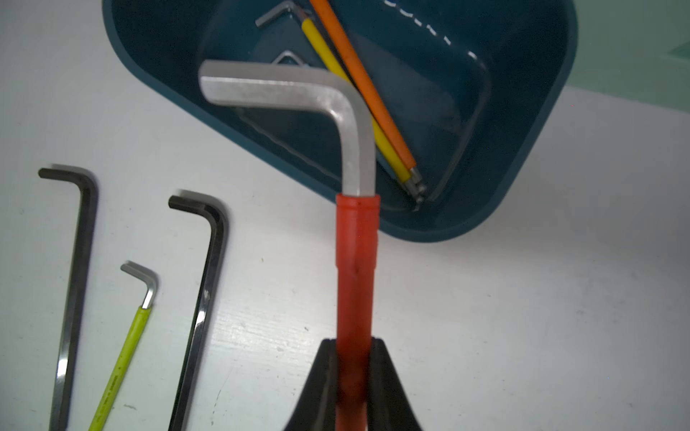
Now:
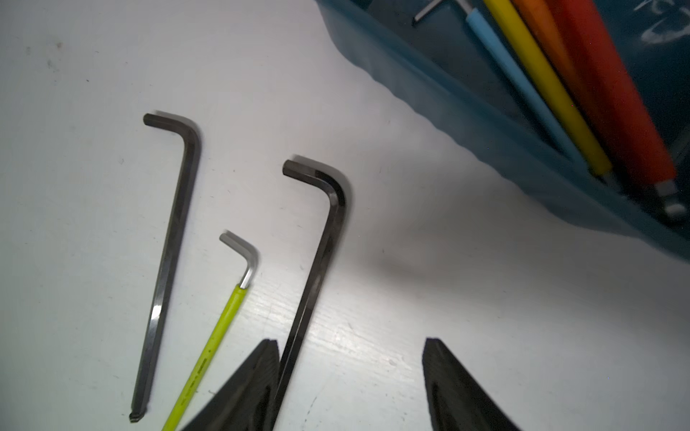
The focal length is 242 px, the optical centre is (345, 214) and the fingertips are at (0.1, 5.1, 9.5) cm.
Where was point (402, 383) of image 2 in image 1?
[289, 364]
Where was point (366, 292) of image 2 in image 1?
[252, 295]
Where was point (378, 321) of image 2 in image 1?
[265, 317]
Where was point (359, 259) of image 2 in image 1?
[244, 269]
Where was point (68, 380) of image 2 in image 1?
out of view
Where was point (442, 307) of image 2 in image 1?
[314, 297]
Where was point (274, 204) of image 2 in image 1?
[168, 233]
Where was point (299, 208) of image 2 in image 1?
[189, 234]
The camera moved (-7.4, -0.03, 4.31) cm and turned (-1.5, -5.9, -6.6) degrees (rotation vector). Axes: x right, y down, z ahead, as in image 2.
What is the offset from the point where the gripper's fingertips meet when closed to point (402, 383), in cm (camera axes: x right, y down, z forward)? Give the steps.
Match in image 1: (289, 364)
Lens distortion: small
With the camera's turn undone = (289, 364) rotated by (1.5, 5.9, 6.6) degrees = (300, 347)
Parallax in x = 300 - 402 = -102 px
Pixels from centre = 300 - 345 = -45 px
Depth = (focal length × move right - pixels from centre × move ahead) / parallax = (242 × (-7.4) - (-45) × 4.31) / (-102) = (-1790.8 - (-193.95)) / (-102) = -1596.85 / (-102) = 15.7 cm
Right of the camera ≈ 3.7 cm
Down from the camera ≈ 10.3 cm
Offset = (right, down, depth) - fingertips = (3.7, 10.3, 15.7) - (0.1, 5.1, 9.5) = (3.6, 5.2, 6.2) cm
If I closed now, would that point be between the fingertips? no
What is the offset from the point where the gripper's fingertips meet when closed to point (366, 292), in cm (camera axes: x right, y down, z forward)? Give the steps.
Match in image 1: (252, 295)
Lens distortion: small
With the camera's turn undone = (252, 295) rotated by (1.5, 5.9, 6.6) degrees = (272, 276)
Parallax in x = 272 - 366 = -94 px
Pixels from centre = 272 - 345 = -73 px
Depth = (focal length × move right - pixels from centre × move ahead) / parallax = (242 × (-7.4) - (-73) × 4.31) / (-94) = (-1790.8 - (-314.63)) / (-94) = -1476.17 / (-94) = 15.7 cm
Right of the camera ≈ 1.3 cm
Down from the camera ≈ 4.7 cm
Offset = (right, down, depth) - fingertips = (1.3, 4.7, 15.7) - (0.1, 5.1, 9.5) = (1.2, -0.4, 6.2) cm
If I closed now, would that point be between the fingertips? no
